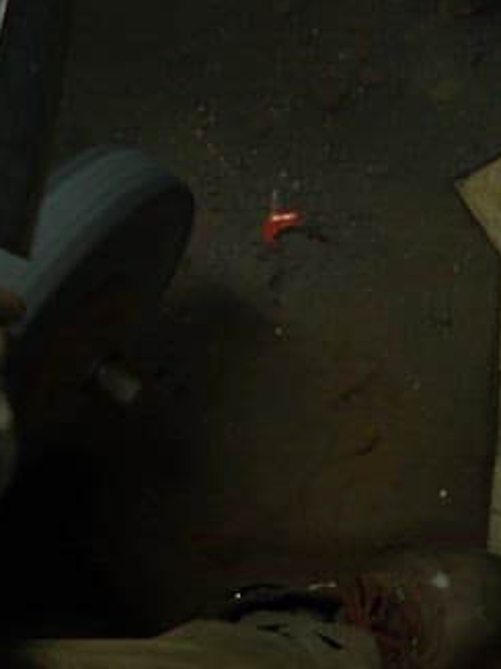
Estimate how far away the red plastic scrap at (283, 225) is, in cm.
235.0
